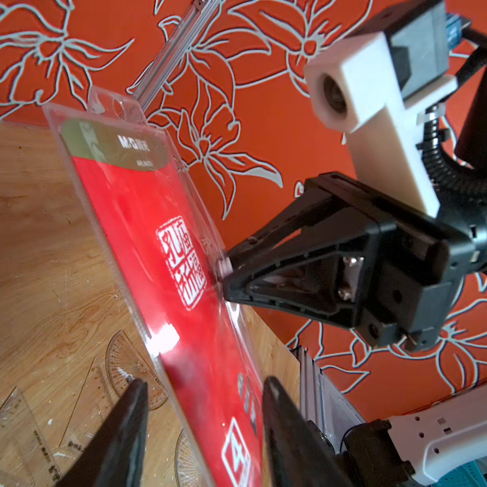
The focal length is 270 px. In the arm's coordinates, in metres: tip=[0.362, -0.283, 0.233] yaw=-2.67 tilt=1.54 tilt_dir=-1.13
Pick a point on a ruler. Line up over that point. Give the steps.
Ruler: at (10, 457)
Going straight down, the gripper lands at: (196, 396)
Offset right in the image ≈ -0.017 m
Offset up in the image ≈ 0.048 m, ignoring height (the point only appears below the landing spot because of the viewpoint)
Image right, in the arm's axes = (cos(yaw), sin(yaw)) = (cos(-2.67), sin(-2.67)) = (-0.891, -0.454)
Image up, in the arm's axes = (-sin(yaw), cos(yaw)) = (0.454, -0.891)
Move = offset right × image right + offset up × image up = -0.017 × (-0.891, -0.454) + 0.048 × (0.454, -0.891) = (0.037, -0.035) m
Goal = tip + move = (0.362, -0.283) + (0.037, -0.035) = (0.399, -0.318) m
Distance to move = √(0.037² + (-0.035)²) = 0.051 m
Lined up before the move (within 0.02 m)? 0.051 ≥ 0.02, so no
